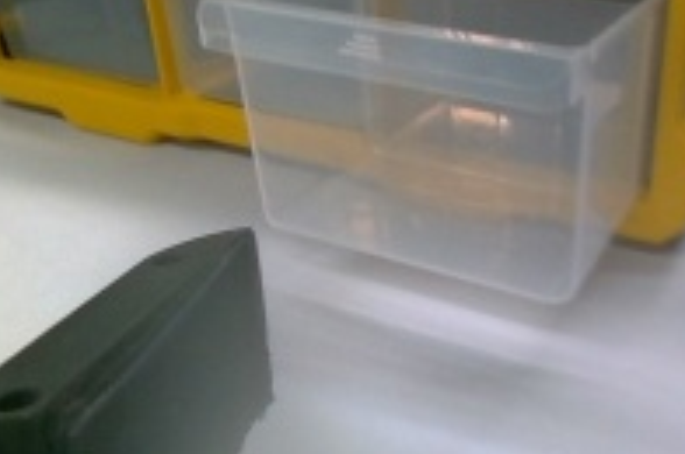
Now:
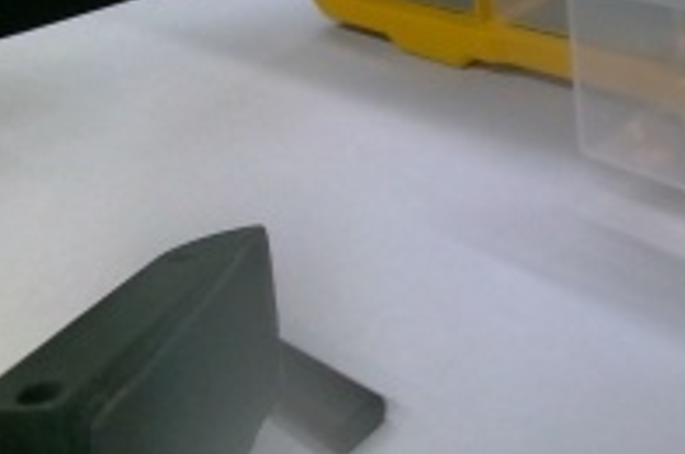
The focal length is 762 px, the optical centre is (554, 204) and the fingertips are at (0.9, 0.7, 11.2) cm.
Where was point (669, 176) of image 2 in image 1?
[358, 241]
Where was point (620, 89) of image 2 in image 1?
[308, 157]
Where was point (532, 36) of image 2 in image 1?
[227, 110]
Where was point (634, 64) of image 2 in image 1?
[326, 133]
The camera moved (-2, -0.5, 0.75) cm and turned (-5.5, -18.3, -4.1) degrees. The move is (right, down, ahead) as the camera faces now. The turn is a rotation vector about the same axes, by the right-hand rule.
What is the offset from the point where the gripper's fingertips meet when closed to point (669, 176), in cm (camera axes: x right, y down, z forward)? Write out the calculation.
In image 1: (358, 241)
Lens distortion: small
Corrected for the turn = (358, 241) rotated by (5.5, 18.3, 4.1) degrees = (606, 162)
Parallax in x = 606 − 669 = -63 px
Pixels from centre = 606 − 554 = 52 px
Depth = (focal length × move right − pixels from centre × move ahead) / parallax = (762 × (-2) − 52 × 0.75) / (-63) = (-1524 − 39) / (-63) = -1563 / (-63) = 24.8 cm
Right of the camera = (x − centre x) × depth / focal length = (669 − 554) × 24.8 / 762 = 3.7 cm
Down from the camera = (y − centre y) × depth / focal length = (176 − 204) × 24.8 / 762 = -0.9 cm
Offset = (right, down, depth) − fingertips = (3.7, -0.9, 24.8) − (0.9, 0.7, 11.2) = (2.8, -1.6, 13.6) cm
Would closing now pinch that exact spot? no
